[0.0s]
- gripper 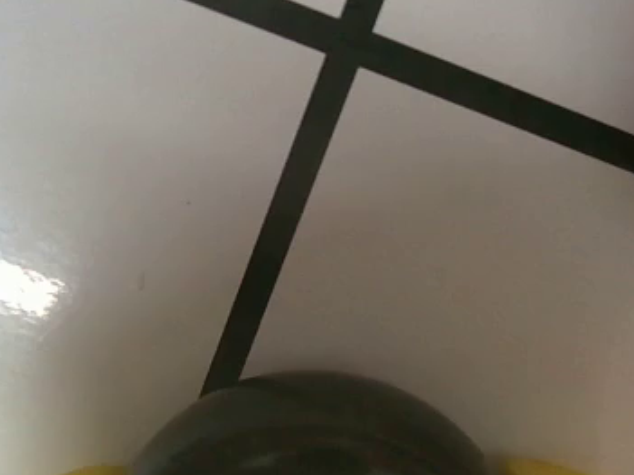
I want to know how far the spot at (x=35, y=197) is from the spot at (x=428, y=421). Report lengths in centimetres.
5.3 centimetres
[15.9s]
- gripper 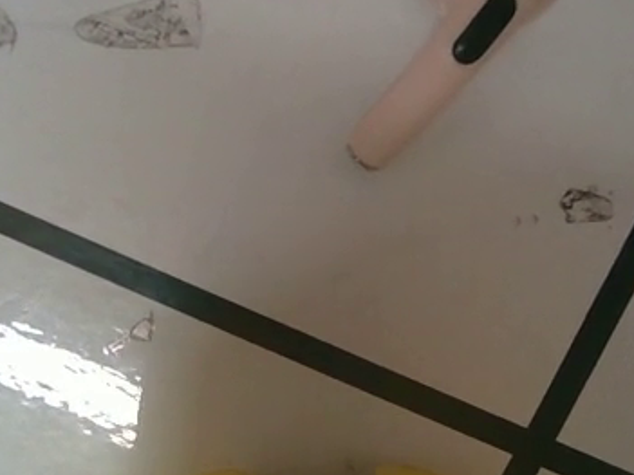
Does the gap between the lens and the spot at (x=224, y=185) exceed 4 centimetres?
Yes
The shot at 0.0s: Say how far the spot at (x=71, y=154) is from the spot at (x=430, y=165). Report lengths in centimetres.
4.2 centimetres
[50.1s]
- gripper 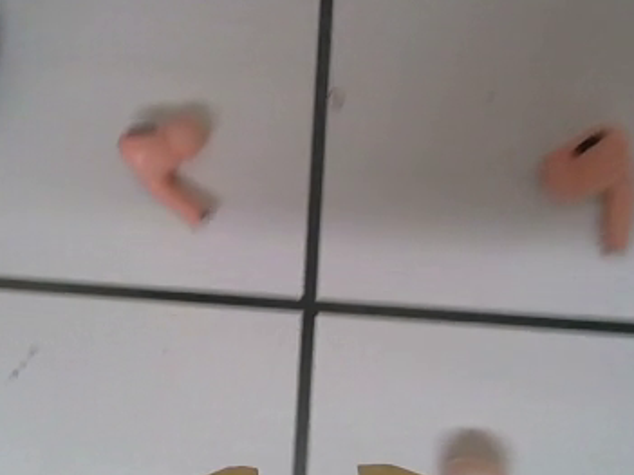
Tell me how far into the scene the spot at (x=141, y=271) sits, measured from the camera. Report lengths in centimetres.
19.9 centimetres
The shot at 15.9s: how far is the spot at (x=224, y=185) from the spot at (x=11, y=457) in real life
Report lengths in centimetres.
4.8 centimetres
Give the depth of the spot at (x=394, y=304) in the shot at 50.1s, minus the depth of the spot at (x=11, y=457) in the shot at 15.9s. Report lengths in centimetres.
9.5 centimetres
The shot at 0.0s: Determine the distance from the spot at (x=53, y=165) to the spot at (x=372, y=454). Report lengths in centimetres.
4.9 centimetres
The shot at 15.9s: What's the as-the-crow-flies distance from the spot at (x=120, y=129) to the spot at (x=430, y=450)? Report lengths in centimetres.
5.6 centimetres
